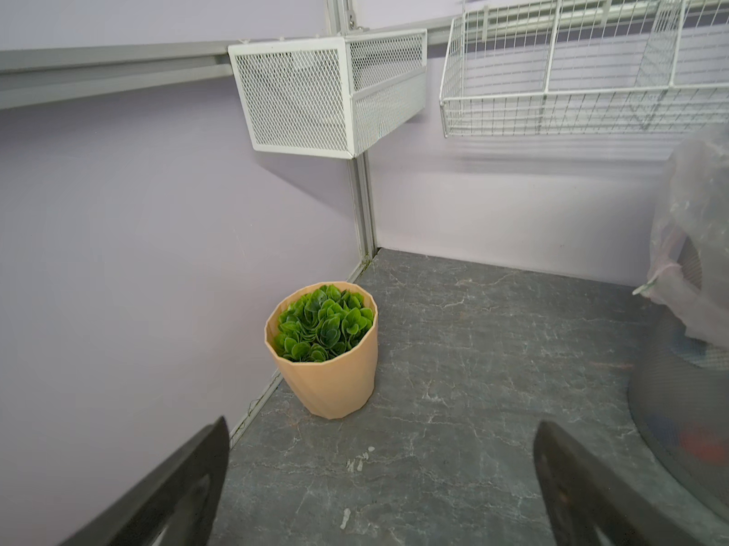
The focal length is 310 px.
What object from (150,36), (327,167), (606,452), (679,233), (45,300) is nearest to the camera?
(679,233)

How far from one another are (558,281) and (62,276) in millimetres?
675

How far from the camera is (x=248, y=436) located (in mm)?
404

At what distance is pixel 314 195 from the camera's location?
556 mm

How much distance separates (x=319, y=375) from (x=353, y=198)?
42.9 centimetres

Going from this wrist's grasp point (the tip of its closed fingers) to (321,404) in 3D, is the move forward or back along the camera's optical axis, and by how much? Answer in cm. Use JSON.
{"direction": "forward", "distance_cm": 28.0}

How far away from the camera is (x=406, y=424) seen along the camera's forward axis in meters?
0.388

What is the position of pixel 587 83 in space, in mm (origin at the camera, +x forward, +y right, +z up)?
(432, 322, 257)

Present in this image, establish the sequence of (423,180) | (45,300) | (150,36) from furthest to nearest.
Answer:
(423,180), (150,36), (45,300)

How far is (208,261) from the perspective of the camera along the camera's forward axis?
1.268ft

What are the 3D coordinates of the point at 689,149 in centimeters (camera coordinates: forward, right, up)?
(23.4, 25.7, 9.2)

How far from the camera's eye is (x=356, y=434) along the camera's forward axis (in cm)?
38.7

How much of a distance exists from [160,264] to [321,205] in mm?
303

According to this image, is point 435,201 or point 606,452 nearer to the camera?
point 606,452

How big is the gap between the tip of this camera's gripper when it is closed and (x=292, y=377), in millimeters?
271

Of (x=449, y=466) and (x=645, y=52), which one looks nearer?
(x=449, y=466)

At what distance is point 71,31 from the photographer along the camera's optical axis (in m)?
0.244

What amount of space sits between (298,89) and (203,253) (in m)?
0.209

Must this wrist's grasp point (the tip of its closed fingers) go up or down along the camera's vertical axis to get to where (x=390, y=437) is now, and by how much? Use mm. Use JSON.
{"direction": "down", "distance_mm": 139}

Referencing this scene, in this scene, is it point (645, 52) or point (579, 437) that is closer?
point (579, 437)

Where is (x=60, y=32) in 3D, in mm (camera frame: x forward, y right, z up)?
(238, -231, 171)

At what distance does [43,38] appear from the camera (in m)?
0.231

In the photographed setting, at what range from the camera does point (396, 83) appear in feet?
1.266

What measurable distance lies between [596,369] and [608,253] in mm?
229

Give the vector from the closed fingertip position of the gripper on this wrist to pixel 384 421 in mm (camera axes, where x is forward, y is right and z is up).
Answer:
(300, 25, -128)

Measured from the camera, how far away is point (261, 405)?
0.440 metres

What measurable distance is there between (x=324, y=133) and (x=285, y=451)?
1.161ft
